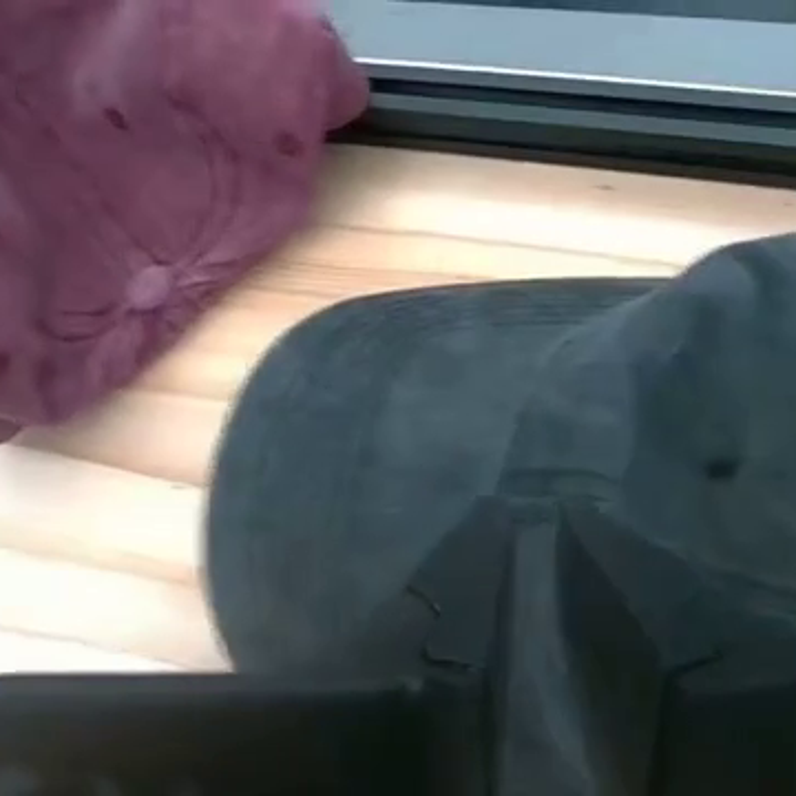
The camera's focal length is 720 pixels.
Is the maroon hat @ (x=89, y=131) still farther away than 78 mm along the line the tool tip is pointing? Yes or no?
yes

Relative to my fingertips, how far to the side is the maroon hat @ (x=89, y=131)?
Roughly 14.0 cm left.

